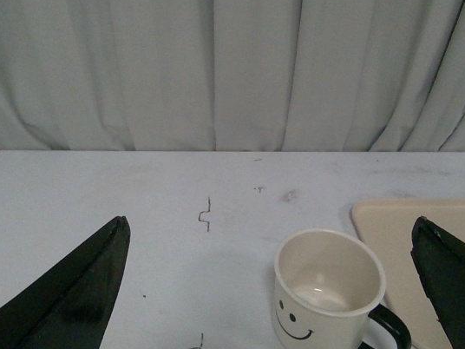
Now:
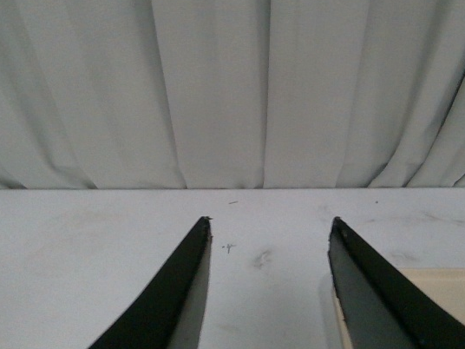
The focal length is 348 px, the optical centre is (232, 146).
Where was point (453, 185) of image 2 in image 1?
[438, 149]
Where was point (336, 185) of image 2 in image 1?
[343, 148]
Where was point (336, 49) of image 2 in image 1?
[351, 21]
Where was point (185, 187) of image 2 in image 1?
[214, 148]
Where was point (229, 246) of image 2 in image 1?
[260, 188]
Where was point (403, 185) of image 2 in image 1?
[398, 149]
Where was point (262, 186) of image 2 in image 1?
[281, 148]
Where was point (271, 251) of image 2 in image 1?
[295, 191]
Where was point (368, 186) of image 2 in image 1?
[369, 150]
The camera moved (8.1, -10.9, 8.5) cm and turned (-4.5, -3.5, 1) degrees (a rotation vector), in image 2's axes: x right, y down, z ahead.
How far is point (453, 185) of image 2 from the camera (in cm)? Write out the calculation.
Match in image 1: (438, 149)
Lens distortion: small
Without the rotation = (438, 149) rotated by (4.5, 3.5, -1) degrees = (468, 117)
Disparity in y = 117 - 185 = -68 px
Pixels from centre = 117 - 146 = -29 px
Depth = (focal length * move down - pixels from centre * move ahead) / disparity = (348 * (-10.9) - (-29) * 8.5) / (-68) = (-3793.2 - (-246.5)) / (-68) = -3546.7 / (-68) = 52.2 cm
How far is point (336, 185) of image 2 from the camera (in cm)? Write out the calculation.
Match in image 1: (343, 148)
Lens distortion: small
Without the rotation = (343, 148) rotated by (4.5, 3.5, -1) degrees = (367, 118)
Disparity in y = 118 - 185 = -67 px
Pixels from centre = 118 - 146 = -28 px
Depth = (focal length * move down - pixels from centre * move ahead) / disparity = (348 * (-10.9) - (-28) * 8.5) / (-67) = (-3793.2 - (-238)) / (-67) = -3555.2 / (-67) = 53.1 cm
